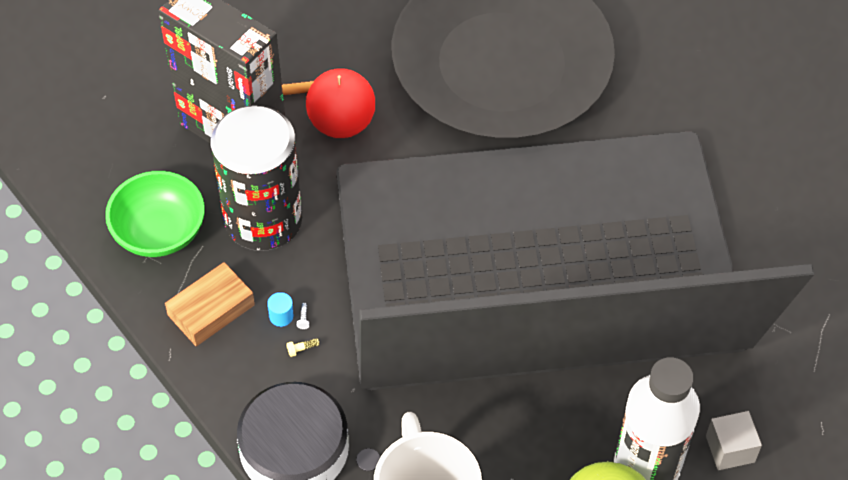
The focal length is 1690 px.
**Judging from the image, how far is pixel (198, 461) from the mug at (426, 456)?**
1.11 meters

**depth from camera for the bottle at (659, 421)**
1.21 meters

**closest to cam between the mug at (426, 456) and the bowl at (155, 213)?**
the mug

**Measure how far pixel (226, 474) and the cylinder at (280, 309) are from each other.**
0.96 meters

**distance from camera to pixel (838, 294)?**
1.40 meters

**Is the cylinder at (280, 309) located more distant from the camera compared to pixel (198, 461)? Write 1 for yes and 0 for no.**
0

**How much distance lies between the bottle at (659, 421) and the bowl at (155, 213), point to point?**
0.48 meters

